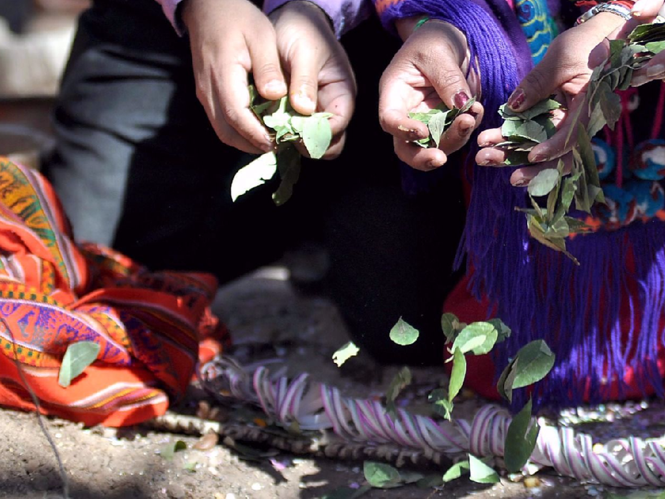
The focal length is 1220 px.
How wide does the leaf on the ground seen at <521, 439> measure, in m?

Approx. 0.025 m.

Need to know how long the leaf on the ground seen at <521, 439> is before moving on. Measure in m.

Approx. 0.059 m.

How far apart, point to point, are the beaded bracelet seen at <613, 8> and the leaf on the ground seen at <521, 439>, in m?

Approx. 0.345 m.

